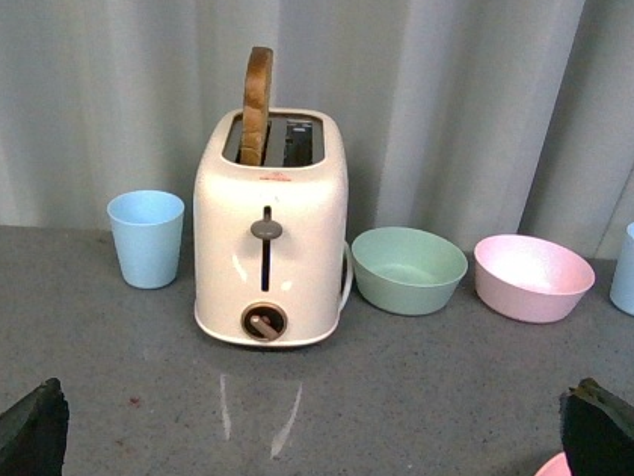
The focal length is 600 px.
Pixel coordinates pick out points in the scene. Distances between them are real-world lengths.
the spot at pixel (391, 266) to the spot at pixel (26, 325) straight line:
39 cm.
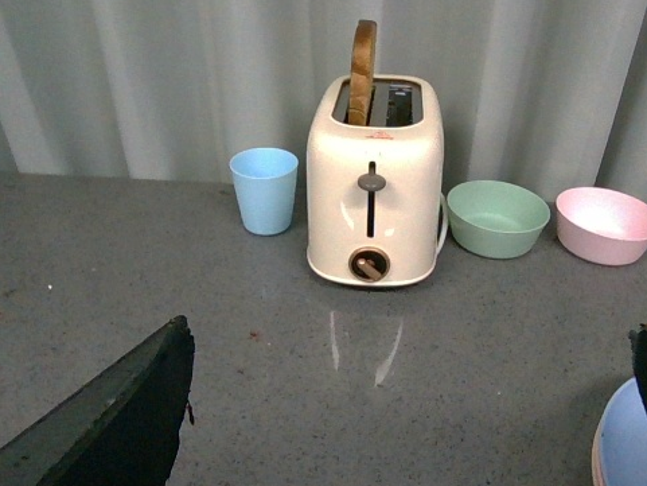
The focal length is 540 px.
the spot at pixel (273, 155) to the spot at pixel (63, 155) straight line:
32 cm.
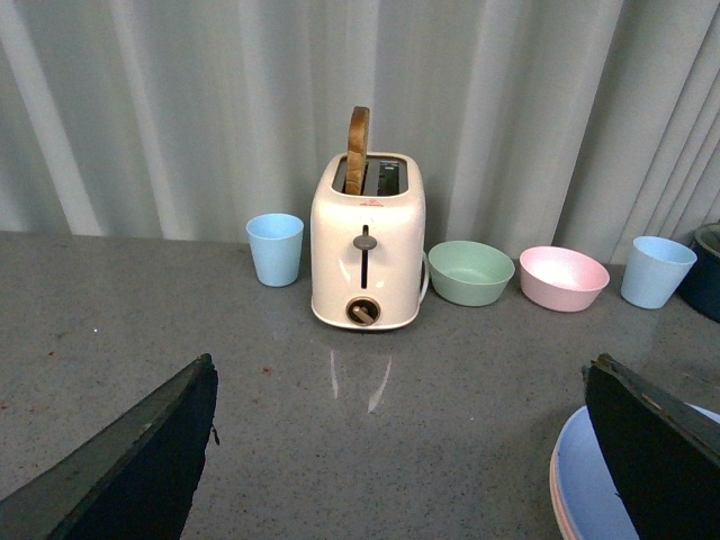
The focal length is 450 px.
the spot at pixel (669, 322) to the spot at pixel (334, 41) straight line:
58 cm.
